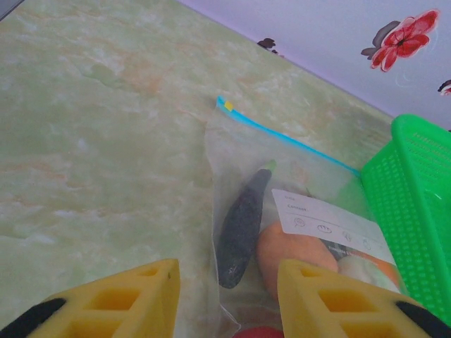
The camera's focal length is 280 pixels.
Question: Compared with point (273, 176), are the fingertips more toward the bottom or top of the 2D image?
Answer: bottom

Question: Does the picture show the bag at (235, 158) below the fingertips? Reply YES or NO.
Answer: NO

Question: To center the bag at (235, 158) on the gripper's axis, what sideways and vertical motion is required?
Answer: 0.7 centimetres to the right and 8.5 centimetres down

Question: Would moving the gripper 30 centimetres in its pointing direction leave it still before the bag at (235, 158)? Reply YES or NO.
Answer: NO

